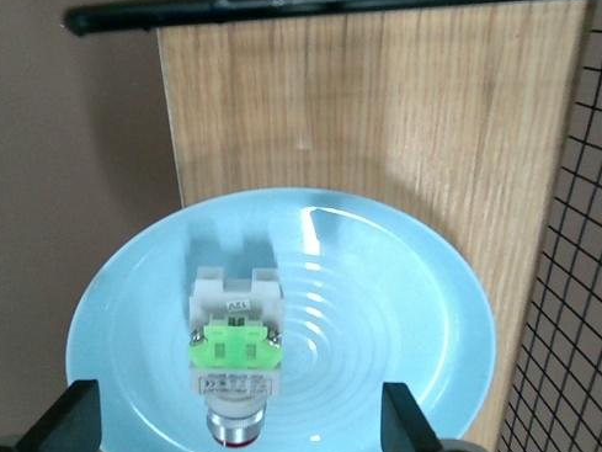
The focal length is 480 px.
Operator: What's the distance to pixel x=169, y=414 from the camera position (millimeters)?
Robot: About 232mm
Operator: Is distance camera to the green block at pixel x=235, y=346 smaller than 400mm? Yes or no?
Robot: Yes
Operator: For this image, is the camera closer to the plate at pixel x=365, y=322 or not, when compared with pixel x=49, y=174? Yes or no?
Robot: Yes
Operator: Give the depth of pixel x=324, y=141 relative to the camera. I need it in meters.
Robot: About 0.18m
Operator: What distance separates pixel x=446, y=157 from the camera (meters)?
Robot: About 0.19m
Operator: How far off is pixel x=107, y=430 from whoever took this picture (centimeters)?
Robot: About 22cm
